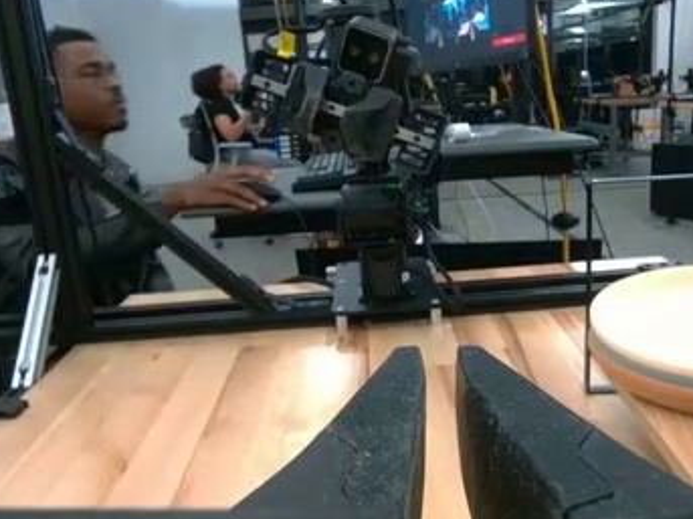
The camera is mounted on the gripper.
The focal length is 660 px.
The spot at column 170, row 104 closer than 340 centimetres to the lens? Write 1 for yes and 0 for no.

0

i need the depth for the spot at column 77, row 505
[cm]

44.2 centimetres.

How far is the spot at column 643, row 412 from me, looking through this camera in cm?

40.3 centimetres.

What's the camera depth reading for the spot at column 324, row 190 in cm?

121.3 centimetres.

